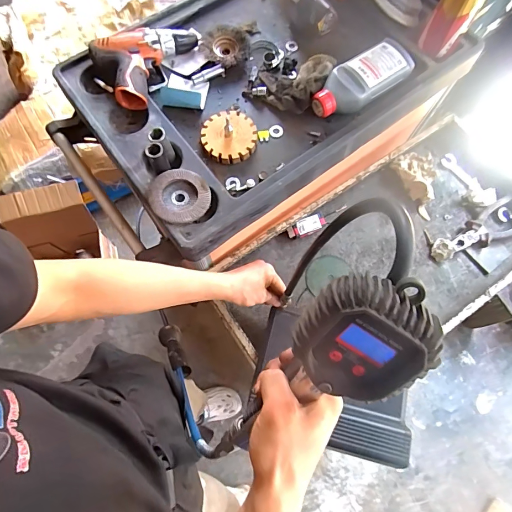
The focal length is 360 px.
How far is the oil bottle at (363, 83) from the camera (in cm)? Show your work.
Opposite edges: (313, 111), (404, 49)
Physical span ≈ 18.4 cm
Span in pixels = √((404 − 313)² + (111 − 49)²) = 110 px
Distance = focal length × physical span ÷ span in pixels = 360 × 18.4 ÷ 110 = 60.2 cm
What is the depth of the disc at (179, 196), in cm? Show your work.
Opposite edges: (146, 195), (211, 195)
Physical span ≈ 10.0 cm
Span in pixels = 211 − 146 = 65 px
Distance = focal length × physical span ÷ span in pixels = 360 × 10.0 ÷ 65 = 55.4 cm
